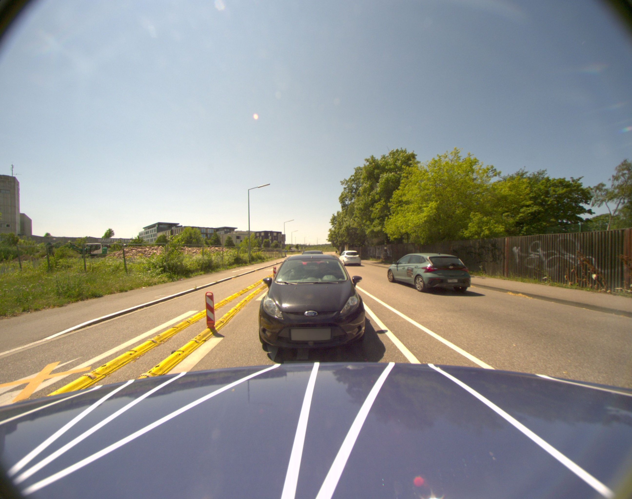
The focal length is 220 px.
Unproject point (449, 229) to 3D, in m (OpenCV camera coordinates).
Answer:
(8.10, -1.37, 13.64)

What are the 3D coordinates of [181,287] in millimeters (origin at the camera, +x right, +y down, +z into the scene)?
(-6318, 1635, 10346)

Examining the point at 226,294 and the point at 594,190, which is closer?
the point at 226,294

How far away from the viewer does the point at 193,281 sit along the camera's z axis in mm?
12332

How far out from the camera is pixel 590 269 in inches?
304

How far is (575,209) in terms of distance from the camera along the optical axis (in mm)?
41572

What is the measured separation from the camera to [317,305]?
10.5ft

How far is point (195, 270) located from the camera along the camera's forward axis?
14312 millimetres

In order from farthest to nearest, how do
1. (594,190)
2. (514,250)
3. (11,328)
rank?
(594,190), (514,250), (11,328)

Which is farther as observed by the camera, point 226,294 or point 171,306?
point 226,294

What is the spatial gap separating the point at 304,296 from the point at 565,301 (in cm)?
841

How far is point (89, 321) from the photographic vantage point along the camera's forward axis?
5.48 m

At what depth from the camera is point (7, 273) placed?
547 inches

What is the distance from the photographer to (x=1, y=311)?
212 inches

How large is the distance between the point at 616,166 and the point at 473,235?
65597mm

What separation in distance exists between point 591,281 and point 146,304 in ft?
48.7

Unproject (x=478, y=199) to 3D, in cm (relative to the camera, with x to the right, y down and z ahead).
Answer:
(1081, -351, 1483)

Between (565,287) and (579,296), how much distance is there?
1.42 m

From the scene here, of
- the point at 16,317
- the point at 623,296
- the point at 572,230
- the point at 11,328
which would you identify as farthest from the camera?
the point at 572,230

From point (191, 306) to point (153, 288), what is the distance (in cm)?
444

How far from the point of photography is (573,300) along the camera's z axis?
6838mm

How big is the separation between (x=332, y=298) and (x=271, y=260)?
32.2 m

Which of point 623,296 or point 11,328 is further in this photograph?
point 623,296
